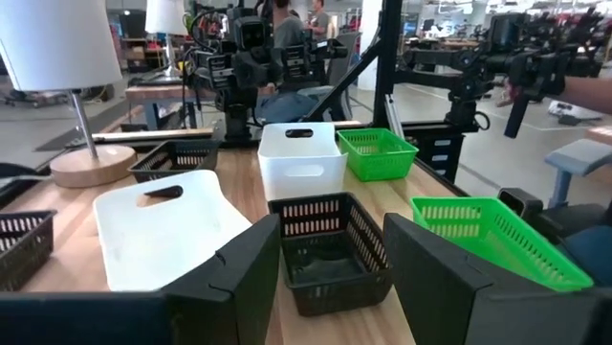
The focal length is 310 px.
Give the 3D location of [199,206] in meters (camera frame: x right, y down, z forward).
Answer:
(-0.149, 0.043, 0.422)

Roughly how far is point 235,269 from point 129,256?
36.5cm

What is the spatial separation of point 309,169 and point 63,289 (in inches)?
12.80

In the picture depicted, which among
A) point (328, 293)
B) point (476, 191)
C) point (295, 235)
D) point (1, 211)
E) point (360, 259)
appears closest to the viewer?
point (328, 293)

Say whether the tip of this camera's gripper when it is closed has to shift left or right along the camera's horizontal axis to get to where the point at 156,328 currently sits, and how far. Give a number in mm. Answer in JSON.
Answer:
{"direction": "left", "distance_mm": 27}

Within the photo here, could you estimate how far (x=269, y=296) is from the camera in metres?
0.084

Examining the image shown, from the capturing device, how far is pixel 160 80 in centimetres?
177.6

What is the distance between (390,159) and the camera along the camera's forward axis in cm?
55.5

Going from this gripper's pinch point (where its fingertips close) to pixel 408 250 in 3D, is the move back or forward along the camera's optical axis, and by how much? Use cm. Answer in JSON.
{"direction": "back", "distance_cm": 2.3}

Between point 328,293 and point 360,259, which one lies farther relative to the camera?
point 360,259

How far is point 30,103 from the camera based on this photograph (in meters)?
4.744

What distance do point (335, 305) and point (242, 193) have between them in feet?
0.929

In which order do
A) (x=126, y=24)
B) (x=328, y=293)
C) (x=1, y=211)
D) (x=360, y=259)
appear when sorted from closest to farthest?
(x=328, y=293), (x=360, y=259), (x=1, y=211), (x=126, y=24)

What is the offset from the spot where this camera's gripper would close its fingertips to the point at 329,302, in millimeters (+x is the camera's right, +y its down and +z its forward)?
(9, 99, 178)

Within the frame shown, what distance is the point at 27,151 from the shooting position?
2.968 metres

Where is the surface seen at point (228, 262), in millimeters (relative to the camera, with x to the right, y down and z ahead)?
(-18, 19, 68)

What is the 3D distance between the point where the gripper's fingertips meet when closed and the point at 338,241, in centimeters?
30.1

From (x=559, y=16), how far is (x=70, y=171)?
4.415 m

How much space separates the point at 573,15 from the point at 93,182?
4.433 metres

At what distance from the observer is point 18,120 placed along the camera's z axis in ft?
13.091

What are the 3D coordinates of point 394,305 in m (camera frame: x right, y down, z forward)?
(0.085, 0.129, 0.306)

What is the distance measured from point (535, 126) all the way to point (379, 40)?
12.522ft

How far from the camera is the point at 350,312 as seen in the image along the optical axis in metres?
0.298

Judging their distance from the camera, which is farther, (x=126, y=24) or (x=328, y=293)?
(x=126, y=24)

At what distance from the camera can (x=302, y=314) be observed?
11.52 inches

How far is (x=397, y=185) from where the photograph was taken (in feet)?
1.802
